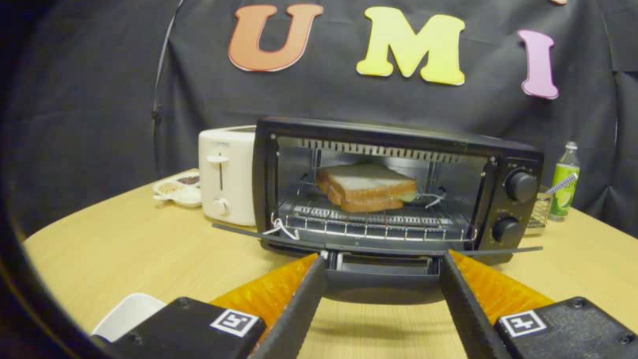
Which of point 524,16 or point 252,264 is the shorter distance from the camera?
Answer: point 252,264
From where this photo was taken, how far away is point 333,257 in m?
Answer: 0.155 meters
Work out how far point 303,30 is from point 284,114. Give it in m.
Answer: 0.316 meters
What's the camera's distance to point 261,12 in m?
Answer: 0.686 meters
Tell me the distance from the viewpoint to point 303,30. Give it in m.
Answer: 0.686 meters
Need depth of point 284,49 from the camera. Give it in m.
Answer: 0.697 meters
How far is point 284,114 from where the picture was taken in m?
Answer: 0.723 meters
